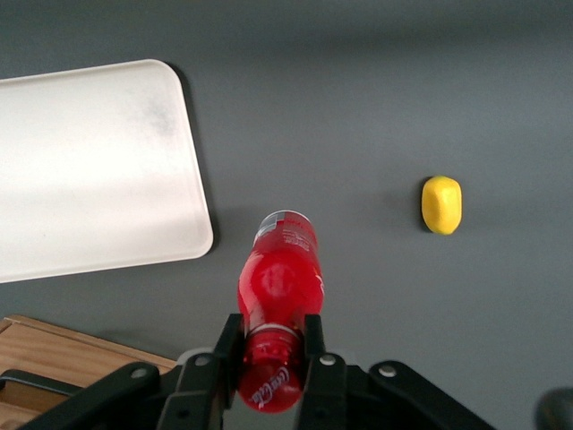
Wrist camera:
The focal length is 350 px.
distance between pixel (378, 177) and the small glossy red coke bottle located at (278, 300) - 35.1 cm
